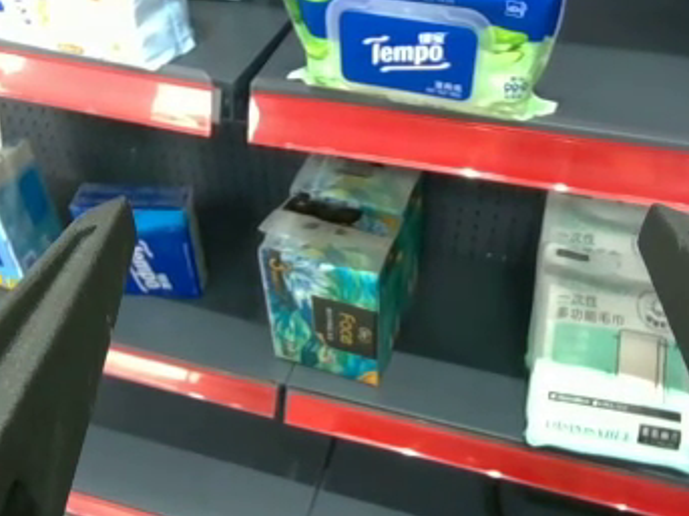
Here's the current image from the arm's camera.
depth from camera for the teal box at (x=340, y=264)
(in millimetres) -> Around 657 millimetres
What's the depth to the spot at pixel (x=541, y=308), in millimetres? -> Around 747 millimetres
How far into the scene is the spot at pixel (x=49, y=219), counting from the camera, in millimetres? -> Around 870 millimetres
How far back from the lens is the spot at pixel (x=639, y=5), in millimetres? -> Around 612 millimetres
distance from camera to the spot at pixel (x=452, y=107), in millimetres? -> Around 469 millimetres
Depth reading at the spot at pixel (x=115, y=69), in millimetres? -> Around 524 millimetres
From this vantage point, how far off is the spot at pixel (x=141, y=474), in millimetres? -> Around 1043 millimetres
